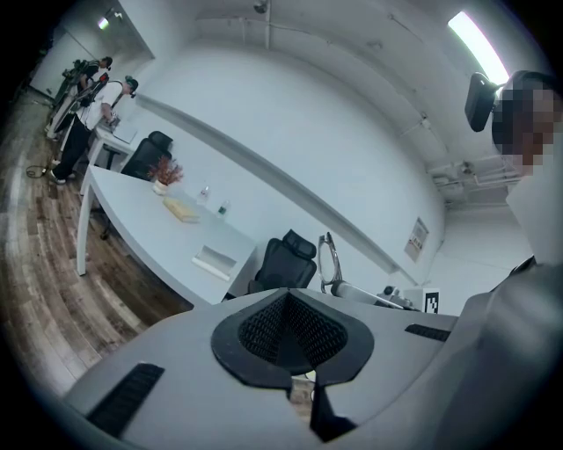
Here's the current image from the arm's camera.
(1) Between the spot at pixel (171, 170) and the spot at pixel (286, 127), how much farther out is the latter (cm)?
Solution: 45.3 centimetres
(2) How far are the spot at pixel (299, 148) and the spot at pixel (171, 170) from each other (cm)?
Solution: 109.0 centimetres
(3) camera to the spot at pixel (301, 141) distance pls
In cm, please.
Solution: 117.6 centimetres
(4) How much distance separates the camera from the spot at pixel (181, 127) (cm)?
Solution: 116.3 centimetres
